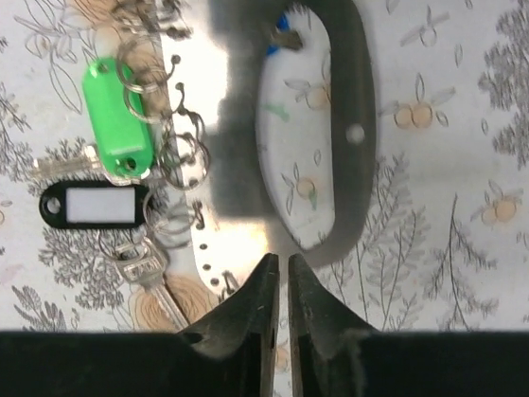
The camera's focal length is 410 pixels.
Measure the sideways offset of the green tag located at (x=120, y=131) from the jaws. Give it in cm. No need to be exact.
For the green tag located at (x=120, y=131): 7 cm to the left.
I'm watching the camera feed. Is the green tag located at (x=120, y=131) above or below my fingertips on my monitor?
The green tag located at (x=120, y=131) appears above the fingertips in the picture.
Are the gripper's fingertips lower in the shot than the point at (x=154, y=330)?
No.
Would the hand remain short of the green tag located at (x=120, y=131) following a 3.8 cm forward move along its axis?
yes
